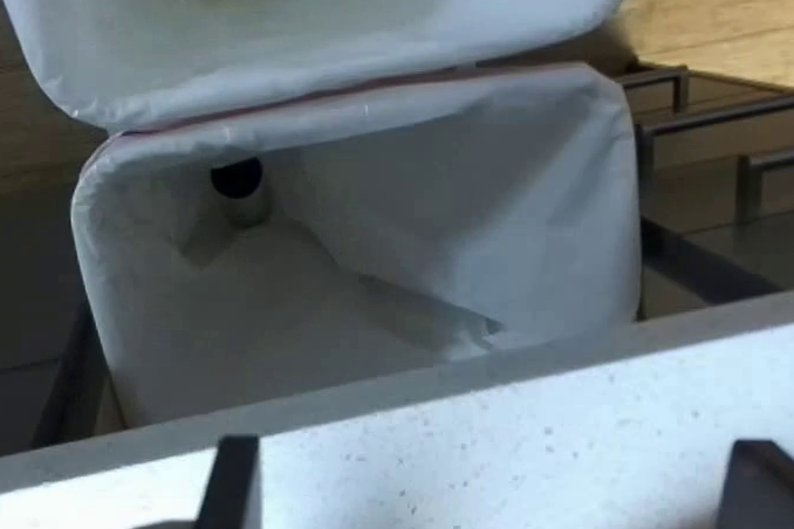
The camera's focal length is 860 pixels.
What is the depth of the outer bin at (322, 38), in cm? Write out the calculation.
Actual size ≈ 32.1 cm
Edges: (21, 45), (550, 45)
Size in the image = 550 - 21 = 529 px
Depth = focal length × actual size / size in the image = 860 × 32.1 / 529 = 52.2 cm
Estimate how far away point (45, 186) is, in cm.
113.7
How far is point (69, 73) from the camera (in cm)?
50.3
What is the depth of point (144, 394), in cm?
59.4
